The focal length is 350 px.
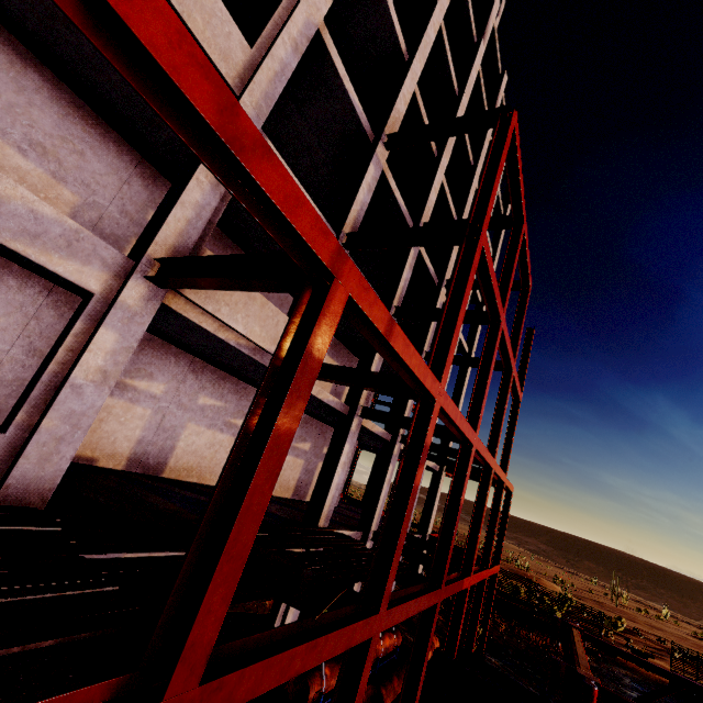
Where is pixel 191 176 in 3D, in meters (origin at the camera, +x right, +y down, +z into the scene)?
(-2.85, -3.12, 6.27)

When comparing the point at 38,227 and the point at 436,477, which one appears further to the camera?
the point at 436,477

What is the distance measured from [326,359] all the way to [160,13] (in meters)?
15.3

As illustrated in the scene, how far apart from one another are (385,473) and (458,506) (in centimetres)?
541

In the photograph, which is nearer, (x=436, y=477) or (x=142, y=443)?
(x=142, y=443)

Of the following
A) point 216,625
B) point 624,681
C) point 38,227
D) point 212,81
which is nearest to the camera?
point 212,81

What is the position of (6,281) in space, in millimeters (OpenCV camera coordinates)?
(-7287, -1471, 7414)

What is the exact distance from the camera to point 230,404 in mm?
12625

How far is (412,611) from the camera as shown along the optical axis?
711cm

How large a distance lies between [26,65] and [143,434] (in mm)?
8848

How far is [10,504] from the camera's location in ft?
15.4

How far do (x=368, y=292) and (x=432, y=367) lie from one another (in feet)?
11.6

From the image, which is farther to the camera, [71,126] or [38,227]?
[71,126]

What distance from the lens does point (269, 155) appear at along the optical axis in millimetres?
2752

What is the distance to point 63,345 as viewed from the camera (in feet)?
16.7

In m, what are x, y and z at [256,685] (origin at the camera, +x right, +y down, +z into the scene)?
(-0.91, 3.22, 3.38)

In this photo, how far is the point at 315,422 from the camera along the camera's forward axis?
1698 centimetres

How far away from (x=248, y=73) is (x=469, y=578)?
50.2ft

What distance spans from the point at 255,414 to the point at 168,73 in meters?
2.64

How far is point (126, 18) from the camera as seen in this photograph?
6.11 feet

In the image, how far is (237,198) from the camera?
2.97 meters

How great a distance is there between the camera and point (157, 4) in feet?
6.48

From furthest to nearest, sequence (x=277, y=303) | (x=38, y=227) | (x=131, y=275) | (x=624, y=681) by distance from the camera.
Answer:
(x=624, y=681) → (x=277, y=303) → (x=131, y=275) → (x=38, y=227)
